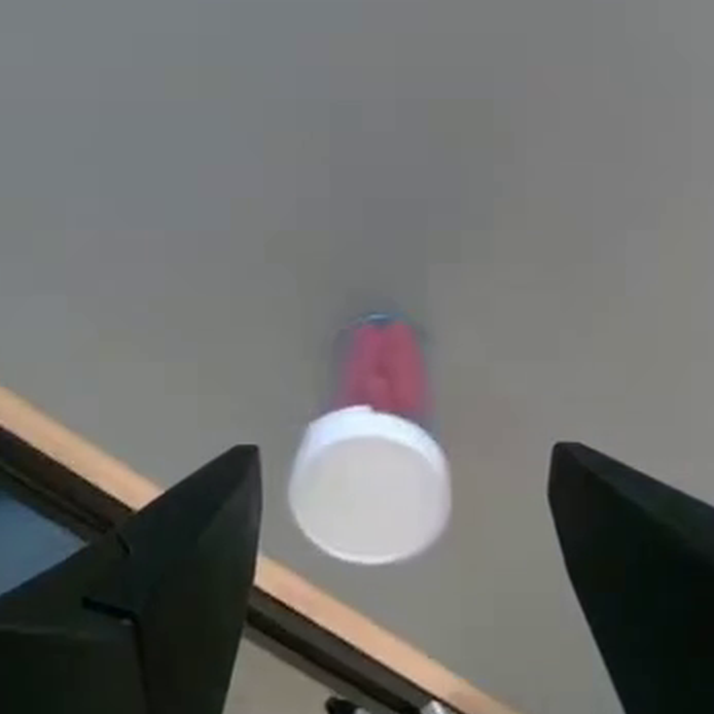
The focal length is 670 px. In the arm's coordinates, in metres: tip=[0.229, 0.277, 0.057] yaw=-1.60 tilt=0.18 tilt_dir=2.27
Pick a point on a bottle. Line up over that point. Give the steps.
Bottle: at (367, 482)
Spot straight below the gripper: (417, 485)
Gap right in the picture: about -0.008 m
Gap up in the picture: about 0.003 m
Picture right, in the arm's axes = (cos(yaw), sin(yaw)) = (cos(-1.60), sin(-1.60)) = (-0.029, -1.000)
Picture up, in the arm's axes = (-sin(yaw), cos(yaw)) = (1.000, -0.029)
Move = gap right * picture right + gap up * picture up = -0.008 * (-0.029, -1.000) + 0.003 * (1.000, -0.029) = (0.003, 0.008) m
Target = tip + move = (0.229, 0.277) + (0.003, 0.008) = (0.232, 0.285) m
Length of the move = sqrt(0.003^2 + 0.008^2) = 0.009 m
Lined up to begin with (within 0.02 m)? 0.009 < 0.02, so yes
